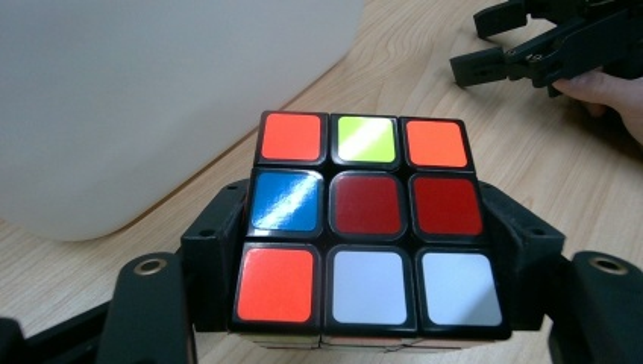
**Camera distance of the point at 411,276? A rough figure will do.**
~0.07 m

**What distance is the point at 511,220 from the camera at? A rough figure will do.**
~0.07 m

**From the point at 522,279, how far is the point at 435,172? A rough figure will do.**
~0.03 m

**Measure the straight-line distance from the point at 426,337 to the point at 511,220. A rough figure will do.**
~0.03 m

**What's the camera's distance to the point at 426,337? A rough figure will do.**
~0.07 m

